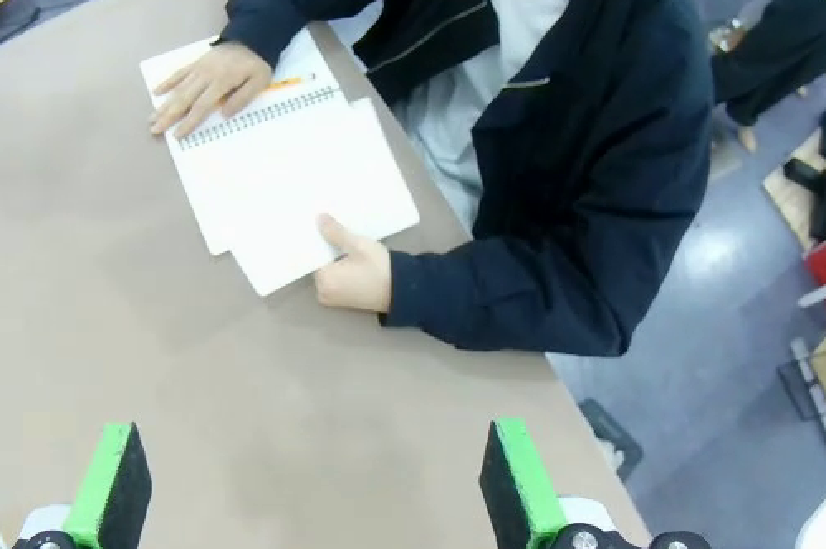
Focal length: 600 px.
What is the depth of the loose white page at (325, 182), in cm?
66.4
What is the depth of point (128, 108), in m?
0.658
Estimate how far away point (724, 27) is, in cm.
199.1
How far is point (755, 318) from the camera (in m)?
1.656
